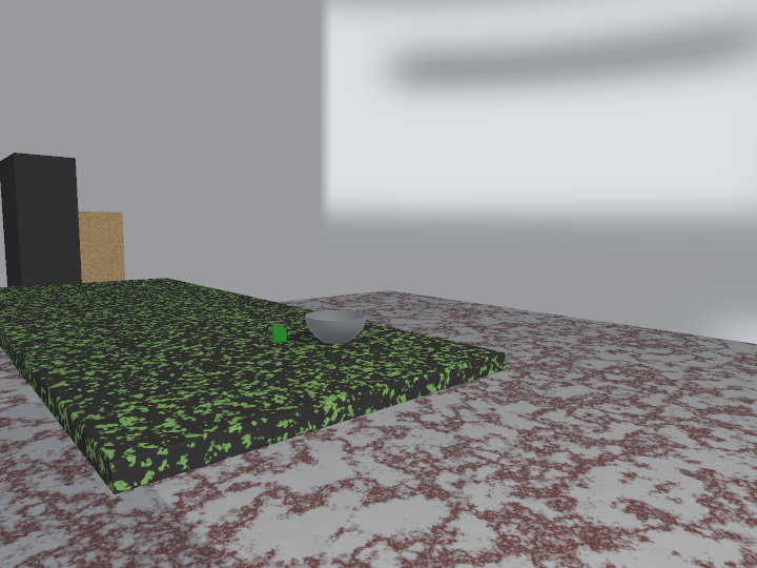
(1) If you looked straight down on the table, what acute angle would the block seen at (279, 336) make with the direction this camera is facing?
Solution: 16°
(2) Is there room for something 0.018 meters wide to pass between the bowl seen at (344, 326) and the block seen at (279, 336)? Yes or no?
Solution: yes
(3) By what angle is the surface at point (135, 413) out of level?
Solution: 0°
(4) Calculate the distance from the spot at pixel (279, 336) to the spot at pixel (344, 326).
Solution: 0.121 meters
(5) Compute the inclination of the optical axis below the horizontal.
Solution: 6°
